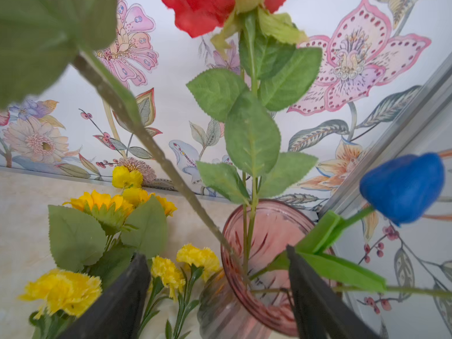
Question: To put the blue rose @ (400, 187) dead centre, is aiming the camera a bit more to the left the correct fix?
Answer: no

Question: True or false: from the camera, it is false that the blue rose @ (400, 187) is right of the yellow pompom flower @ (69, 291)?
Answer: false

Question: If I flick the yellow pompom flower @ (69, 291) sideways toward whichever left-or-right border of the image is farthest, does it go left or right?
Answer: right

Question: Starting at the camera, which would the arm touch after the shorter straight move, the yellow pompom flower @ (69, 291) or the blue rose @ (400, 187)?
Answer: the blue rose

